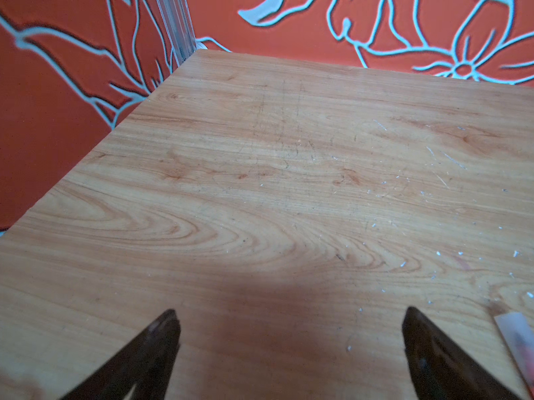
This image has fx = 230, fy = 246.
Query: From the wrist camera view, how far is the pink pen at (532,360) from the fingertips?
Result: 17.0 centimeters
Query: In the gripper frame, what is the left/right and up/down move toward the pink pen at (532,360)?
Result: 15.6 centimeters right, then 6.5 centimeters down
